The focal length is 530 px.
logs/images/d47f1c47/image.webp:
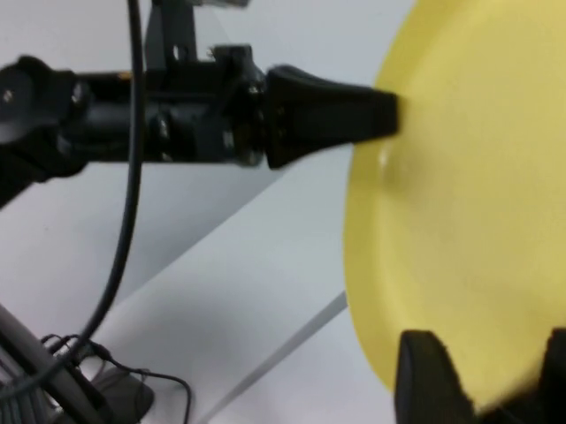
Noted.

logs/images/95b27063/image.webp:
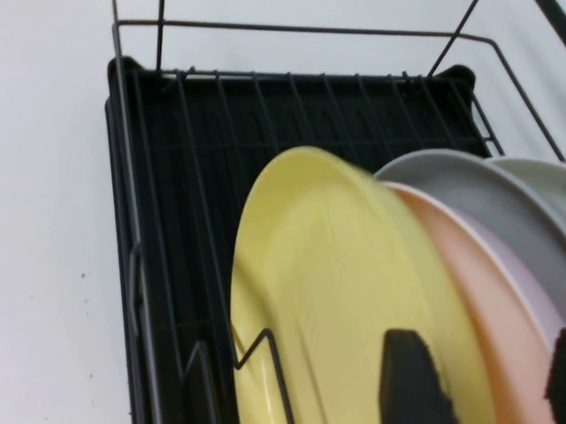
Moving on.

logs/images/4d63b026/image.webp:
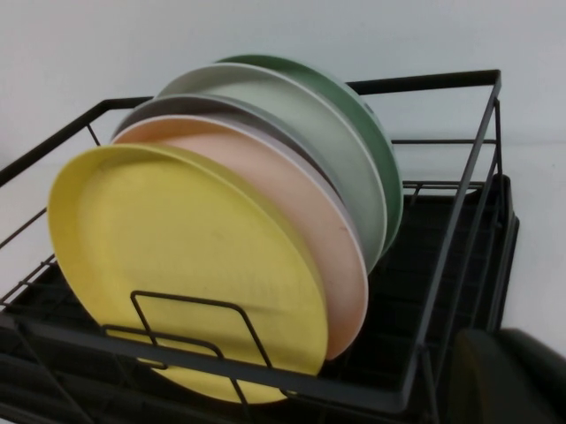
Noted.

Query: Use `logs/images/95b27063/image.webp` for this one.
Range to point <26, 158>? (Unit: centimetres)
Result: 33.3 cm.
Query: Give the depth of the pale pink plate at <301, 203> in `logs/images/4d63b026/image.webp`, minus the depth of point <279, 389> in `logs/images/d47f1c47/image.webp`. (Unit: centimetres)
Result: -38.6 cm.
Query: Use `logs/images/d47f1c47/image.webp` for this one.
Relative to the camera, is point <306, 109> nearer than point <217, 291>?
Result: Yes.
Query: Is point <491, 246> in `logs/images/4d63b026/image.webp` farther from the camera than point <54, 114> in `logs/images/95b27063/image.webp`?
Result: Yes.
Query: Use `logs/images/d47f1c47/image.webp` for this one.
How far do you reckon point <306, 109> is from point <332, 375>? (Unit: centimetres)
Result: 42.4 cm.
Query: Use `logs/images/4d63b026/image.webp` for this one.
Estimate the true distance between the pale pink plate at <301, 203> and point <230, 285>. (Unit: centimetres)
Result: 6.8 cm.
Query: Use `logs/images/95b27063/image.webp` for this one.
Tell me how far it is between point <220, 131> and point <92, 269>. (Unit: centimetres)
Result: 12.3 cm.
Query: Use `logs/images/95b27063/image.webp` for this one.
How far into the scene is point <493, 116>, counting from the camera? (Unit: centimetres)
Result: 43.2 cm.
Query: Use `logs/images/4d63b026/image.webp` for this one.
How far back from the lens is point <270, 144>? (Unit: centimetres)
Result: 26.8 cm.
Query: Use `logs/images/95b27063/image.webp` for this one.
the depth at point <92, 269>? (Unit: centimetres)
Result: 30.9 cm.
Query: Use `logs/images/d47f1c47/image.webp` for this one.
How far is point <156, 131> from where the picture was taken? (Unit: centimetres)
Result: 30.3 cm.
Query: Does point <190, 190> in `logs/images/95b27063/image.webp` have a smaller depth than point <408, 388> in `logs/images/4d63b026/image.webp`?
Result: No.
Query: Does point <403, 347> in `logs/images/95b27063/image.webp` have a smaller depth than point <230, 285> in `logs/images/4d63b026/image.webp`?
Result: Yes.
